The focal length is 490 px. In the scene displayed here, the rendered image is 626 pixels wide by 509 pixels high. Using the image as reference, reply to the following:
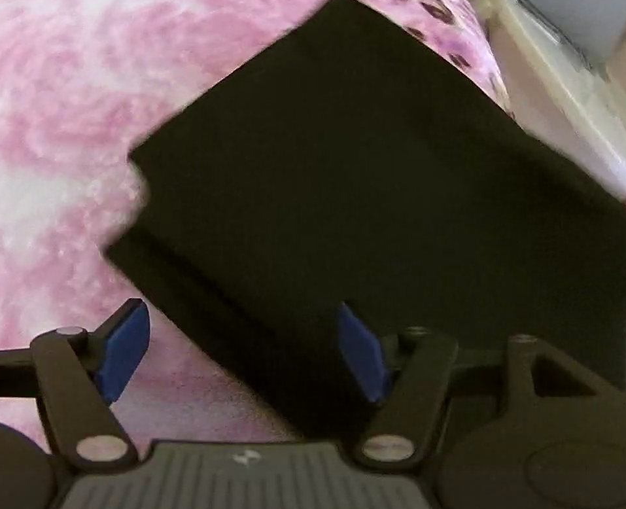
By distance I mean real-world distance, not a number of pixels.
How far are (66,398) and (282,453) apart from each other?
3.6 centimetres

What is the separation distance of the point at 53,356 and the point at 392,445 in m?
0.063

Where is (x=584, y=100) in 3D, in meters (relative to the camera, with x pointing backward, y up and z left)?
(-0.643, 0.220, -0.427)

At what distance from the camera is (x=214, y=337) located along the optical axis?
0.198 meters

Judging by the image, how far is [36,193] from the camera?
21.0cm

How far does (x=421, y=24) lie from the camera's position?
18.60 inches

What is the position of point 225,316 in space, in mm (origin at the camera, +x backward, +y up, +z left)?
(-196, -26, 35)

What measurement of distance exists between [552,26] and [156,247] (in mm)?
846

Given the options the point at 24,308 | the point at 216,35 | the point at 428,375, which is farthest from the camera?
the point at 216,35

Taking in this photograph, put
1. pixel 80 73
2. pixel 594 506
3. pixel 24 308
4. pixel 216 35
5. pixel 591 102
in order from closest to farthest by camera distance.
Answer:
pixel 594 506 < pixel 24 308 < pixel 80 73 < pixel 216 35 < pixel 591 102

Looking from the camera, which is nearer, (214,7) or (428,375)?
(428,375)

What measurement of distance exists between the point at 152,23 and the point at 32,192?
0.155 metres

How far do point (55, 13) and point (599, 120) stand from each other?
724 mm

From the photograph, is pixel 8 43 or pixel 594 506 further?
pixel 8 43

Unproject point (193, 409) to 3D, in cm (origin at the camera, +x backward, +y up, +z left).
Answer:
(-20.3, -6.9, 5.1)

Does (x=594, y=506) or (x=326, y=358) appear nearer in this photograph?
(x=594, y=506)

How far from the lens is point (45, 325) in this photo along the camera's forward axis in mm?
190

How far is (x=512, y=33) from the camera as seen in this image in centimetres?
63.5

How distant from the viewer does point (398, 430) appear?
2.79 inches

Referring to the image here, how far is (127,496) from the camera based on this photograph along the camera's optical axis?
0.055 meters

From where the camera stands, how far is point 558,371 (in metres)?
0.085

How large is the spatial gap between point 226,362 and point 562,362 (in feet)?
0.479

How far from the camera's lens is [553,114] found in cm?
62.5
